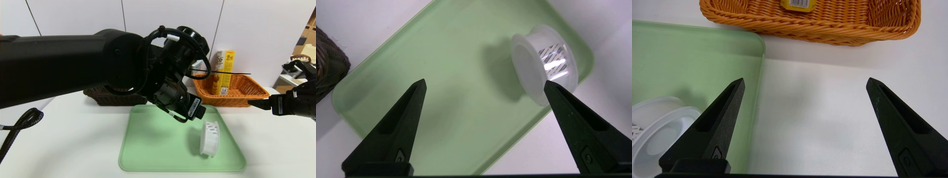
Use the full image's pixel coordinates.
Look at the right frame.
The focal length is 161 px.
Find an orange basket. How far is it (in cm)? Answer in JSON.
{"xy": [830, 25], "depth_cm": 20.4}
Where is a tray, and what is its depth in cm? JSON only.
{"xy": [693, 64], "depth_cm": 28.7}
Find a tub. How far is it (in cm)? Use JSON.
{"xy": [662, 128], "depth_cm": 19.0}
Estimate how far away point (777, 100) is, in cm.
27.1
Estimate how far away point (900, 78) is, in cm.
28.0
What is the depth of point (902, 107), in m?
0.087
